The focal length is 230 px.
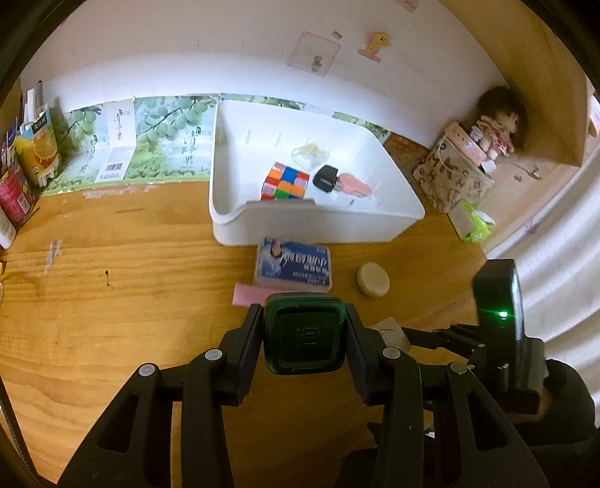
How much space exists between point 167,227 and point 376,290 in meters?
0.292

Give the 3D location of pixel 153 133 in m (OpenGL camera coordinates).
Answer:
(-0.262, 0.210, -0.309)

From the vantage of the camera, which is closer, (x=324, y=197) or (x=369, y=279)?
(x=369, y=279)

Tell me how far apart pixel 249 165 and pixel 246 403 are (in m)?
0.348

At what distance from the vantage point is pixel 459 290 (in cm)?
40.1

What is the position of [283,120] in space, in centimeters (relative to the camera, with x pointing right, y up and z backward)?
(-3.0, 23.8, -37.2)

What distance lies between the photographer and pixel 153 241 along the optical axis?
0.245m

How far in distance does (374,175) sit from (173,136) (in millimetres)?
391

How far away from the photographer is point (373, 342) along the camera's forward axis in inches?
3.23

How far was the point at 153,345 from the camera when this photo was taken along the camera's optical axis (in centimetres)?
18.7

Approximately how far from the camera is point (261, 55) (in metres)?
0.256

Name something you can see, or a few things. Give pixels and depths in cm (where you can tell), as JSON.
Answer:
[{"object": "pink strip", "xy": [249, 295], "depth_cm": 23.3}, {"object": "small clear packet", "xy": [311, 154]}, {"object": "doll", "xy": [495, 128]}, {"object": "cream round tin", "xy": [373, 280], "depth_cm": 31.0}, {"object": "white plastic bin", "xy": [338, 225], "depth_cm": 28.8}, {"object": "lettered fabric bag", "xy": [450, 180], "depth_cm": 46.8}]

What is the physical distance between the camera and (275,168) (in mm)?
300

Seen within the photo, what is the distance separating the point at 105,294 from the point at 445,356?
495 millimetres

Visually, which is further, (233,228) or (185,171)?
(185,171)

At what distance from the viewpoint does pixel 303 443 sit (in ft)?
0.596

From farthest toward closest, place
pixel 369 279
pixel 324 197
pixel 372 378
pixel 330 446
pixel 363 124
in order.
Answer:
pixel 363 124, pixel 324 197, pixel 369 279, pixel 330 446, pixel 372 378

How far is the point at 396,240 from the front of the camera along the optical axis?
40.0cm
